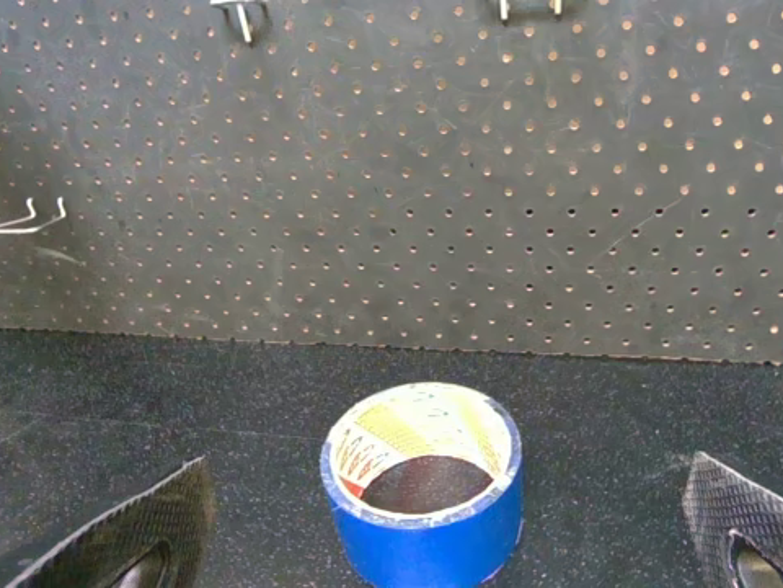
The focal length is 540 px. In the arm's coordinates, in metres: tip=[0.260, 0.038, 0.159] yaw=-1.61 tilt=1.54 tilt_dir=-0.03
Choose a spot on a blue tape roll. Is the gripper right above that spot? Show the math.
Blue tape roll: pixel (446, 547)
Going straight down, the gripper lands: below the image
Gap right in the image ≈ -0.011 m
Gap up in the image ≈ 0.063 m
Image right, in the arm's axes = (cos(yaw), sin(yaw)) = (cos(-1.61), sin(-1.61)) = (-0.039, -0.999)
Image up, in the arm's axes = (-sin(yaw), cos(yaw)) = (0.999, -0.039)
Move = gap right × image right + gap up × image up = -0.011 × (-0.039, -0.999) + 0.063 × (0.999, -0.039) = (0.063, 0.009) m
New position = tip + move = (0.260, 0.038) + (0.063, 0.009) = (0.323, 0.047) m
Distance to move = √(0.063² + 0.009²) = 0.064 m
Lined up (within 0.02 m)? 0.064 ≥ 0.02, so no
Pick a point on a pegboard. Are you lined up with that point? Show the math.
Pegboard: pixel (635, 178)
Going straight down, the gripper lands: below the image
Gap right in the image ≈ 0.101 m
Gap up in the image ≈ 0.236 m
Image right, in the arm's axes = (cos(yaw), sin(yaw)) = (cos(-1.61), sin(-1.61)) = (-0.039, -0.999)
Image up, in the arm's axes = (-sin(yaw), cos(yaw)) = (0.999, -0.039)
Move = gap right × image right + gap up × image up = 0.101 × (-0.039, -0.999) + 0.236 × (0.999, -0.039) = (0.232, -0.110) m
New position = tip + move = (0.260, 0.038) + (0.232, -0.110) = (0.492, -0.072) m
Distance to move = √(0.232² + (-0.110)²) = 0.257 m
Lined up (within 0.02 m)? 0.257 ≥ 0.02, so no
